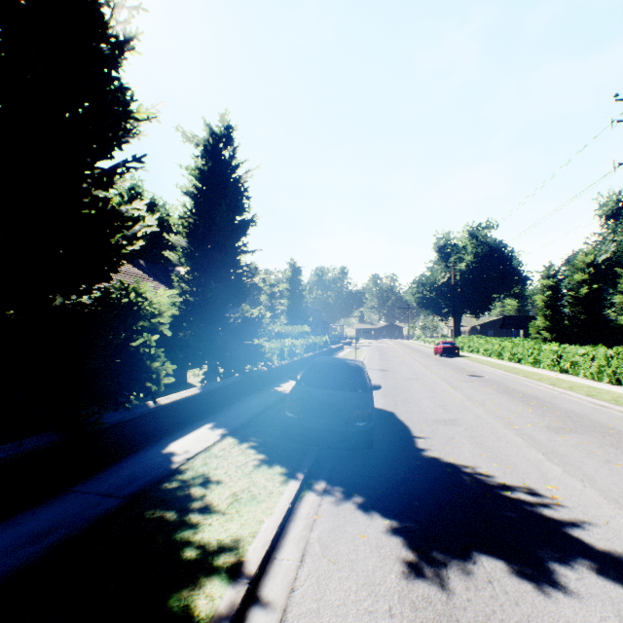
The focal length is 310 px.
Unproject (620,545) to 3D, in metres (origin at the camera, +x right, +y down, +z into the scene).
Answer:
(3.53, 2.67, 3.56)

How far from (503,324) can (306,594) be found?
223 feet

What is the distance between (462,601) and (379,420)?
229 inches

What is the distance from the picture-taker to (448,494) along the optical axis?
4656 millimetres

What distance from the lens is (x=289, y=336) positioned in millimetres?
28031

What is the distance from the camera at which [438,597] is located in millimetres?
2834

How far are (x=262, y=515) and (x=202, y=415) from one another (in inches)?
201

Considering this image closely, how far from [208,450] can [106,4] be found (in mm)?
8995

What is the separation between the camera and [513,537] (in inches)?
144

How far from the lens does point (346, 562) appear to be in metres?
3.26

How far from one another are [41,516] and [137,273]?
11.2 metres

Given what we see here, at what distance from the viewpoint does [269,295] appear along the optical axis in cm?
7669

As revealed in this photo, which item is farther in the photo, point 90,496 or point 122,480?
point 122,480

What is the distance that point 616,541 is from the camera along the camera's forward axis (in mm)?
3625

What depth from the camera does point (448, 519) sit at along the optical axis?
4023mm

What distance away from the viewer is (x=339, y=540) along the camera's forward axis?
3.59 meters

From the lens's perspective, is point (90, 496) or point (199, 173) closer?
point (90, 496)

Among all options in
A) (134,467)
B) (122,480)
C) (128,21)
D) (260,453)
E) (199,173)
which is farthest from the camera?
(199,173)

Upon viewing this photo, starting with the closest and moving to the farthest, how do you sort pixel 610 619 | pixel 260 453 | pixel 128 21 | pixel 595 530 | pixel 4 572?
pixel 610 619, pixel 4 572, pixel 595 530, pixel 260 453, pixel 128 21

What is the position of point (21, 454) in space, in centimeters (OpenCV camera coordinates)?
(-381, 187, 409)

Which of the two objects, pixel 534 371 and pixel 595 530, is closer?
pixel 595 530

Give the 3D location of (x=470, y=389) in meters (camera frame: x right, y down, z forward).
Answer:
(6.85, 3.37, 13.40)

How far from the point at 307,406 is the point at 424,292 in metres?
60.2
